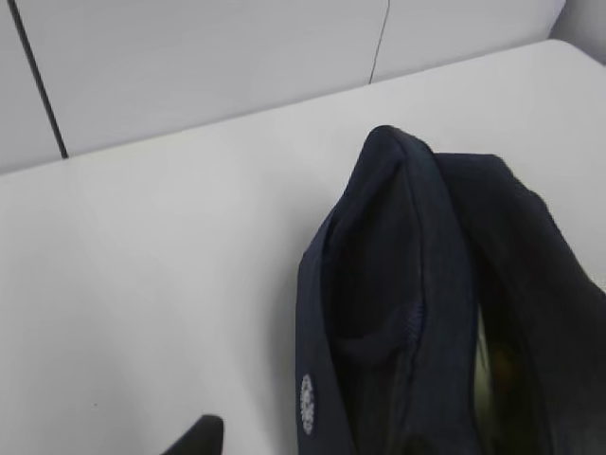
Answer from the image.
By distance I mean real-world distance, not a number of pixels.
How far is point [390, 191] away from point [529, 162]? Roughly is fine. 15in
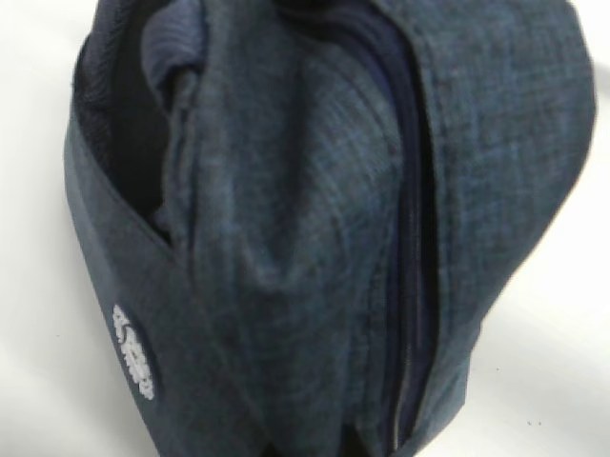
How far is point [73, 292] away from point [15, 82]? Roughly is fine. 8in
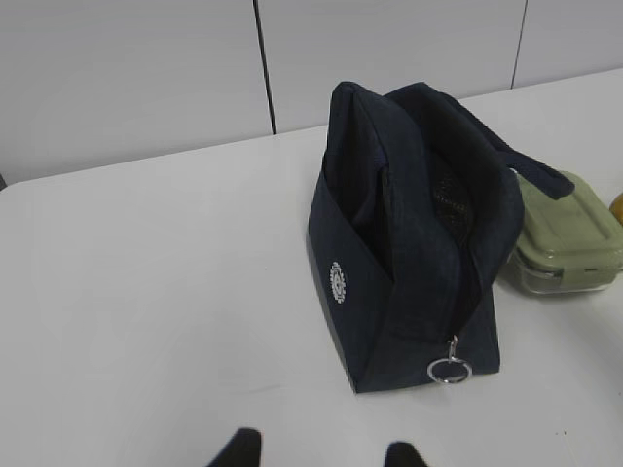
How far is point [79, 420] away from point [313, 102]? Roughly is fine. 21in
